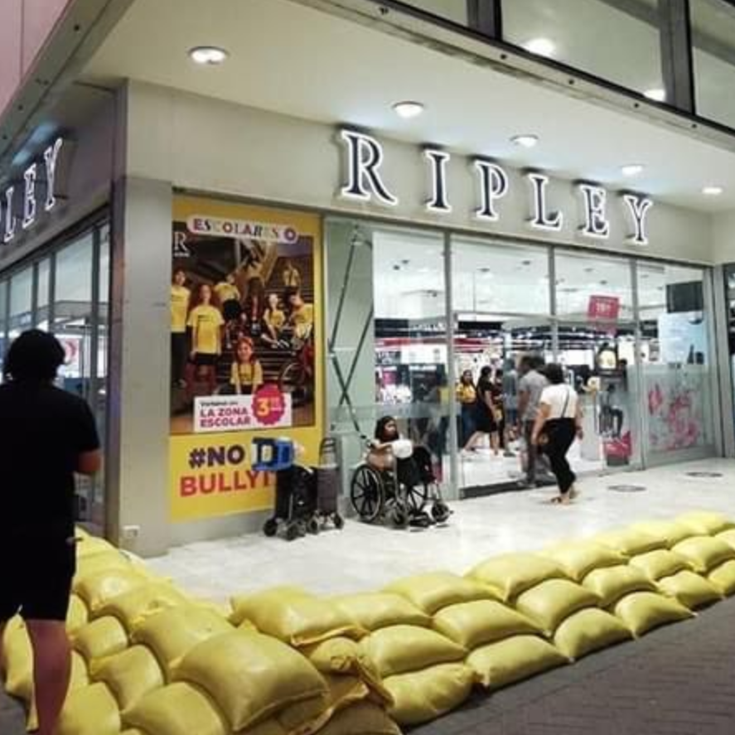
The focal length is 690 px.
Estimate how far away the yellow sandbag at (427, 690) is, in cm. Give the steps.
Opposite edges: (388, 705), (475, 683)
Real size ≈ 35.8 cm
Size in pixels = √((475 - 388)² + (705 - 683)²) = 90 px
Distance = focal length × real size / size in pixels = 690 × 35.8 / 90 = 274.5 cm
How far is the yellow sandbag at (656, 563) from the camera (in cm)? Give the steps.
Opposite edges: (629, 564), (690, 568)
Real size ≈ 36.9 cm
Size in pixels = √((690 - 629)² + (568 - 564)²) = 61 px
Distance = focal length × real size / size in pixels = 690 × 36.9 / 61 = 417.4 cm
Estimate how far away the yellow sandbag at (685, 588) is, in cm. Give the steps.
Opposite edges: (656, 582), (723, 596)
Real size ≈ 39.8 cm
Size in pixels = √((723 - 656)² + (596 - 582)²) = 68 px
Distance = focal length × real size / size in pixels = 690 × 39.8 / 68 = 403.9 cm
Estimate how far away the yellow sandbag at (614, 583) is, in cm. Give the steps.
Opposite edges: (582, 580), (655, 589)
Real size ≈ 39.5 cm
Size in pixels = √((655 - 582)² + (589 - 580)²) = 74 px
Distance = focal length × real size / size in pixels = 690 × 39.5 / 74 = 368.3 cm
